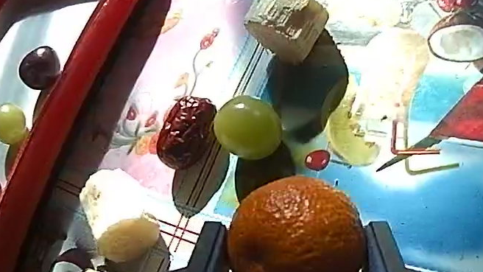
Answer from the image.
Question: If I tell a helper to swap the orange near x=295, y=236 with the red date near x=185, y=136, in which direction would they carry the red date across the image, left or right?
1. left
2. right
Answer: 2

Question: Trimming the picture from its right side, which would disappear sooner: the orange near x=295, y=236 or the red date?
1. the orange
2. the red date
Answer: 1

